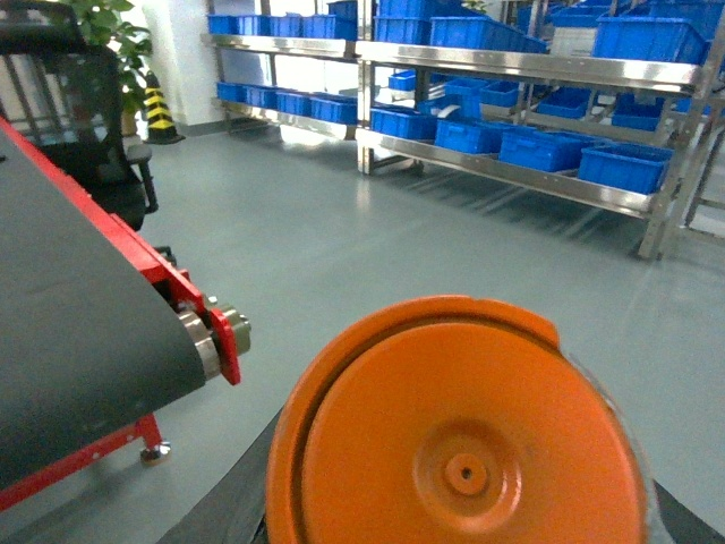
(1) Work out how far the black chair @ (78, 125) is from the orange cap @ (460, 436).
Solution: 2153 mm
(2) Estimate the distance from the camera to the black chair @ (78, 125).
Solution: 1769 mm
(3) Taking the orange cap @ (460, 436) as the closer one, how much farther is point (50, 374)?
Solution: 350 mm
